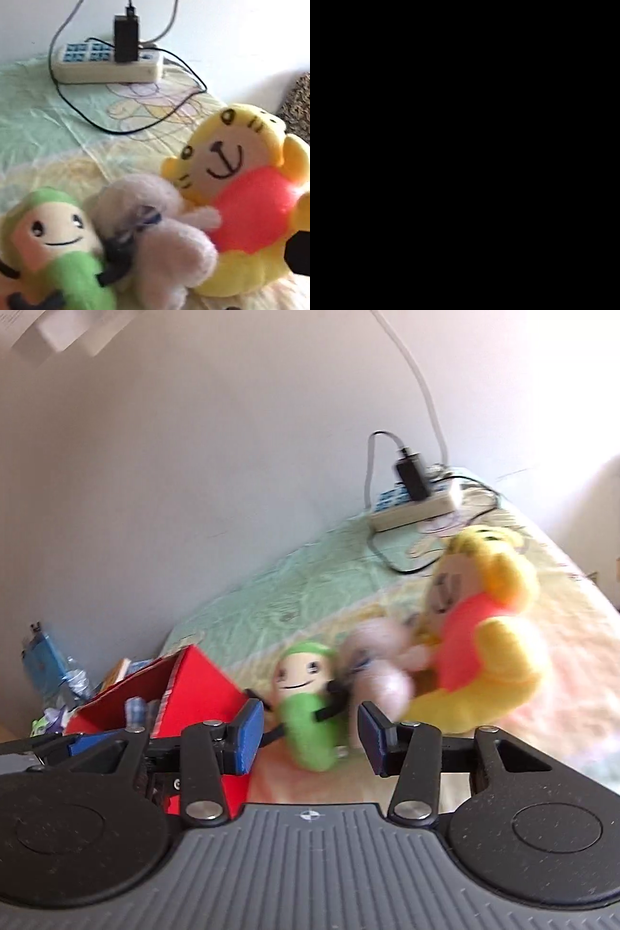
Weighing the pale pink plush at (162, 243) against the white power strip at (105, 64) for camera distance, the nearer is the pale pink plush.
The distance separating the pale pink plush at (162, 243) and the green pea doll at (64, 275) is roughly seventy-five millimetres.
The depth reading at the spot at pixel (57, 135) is four hundred eighty millimetres.
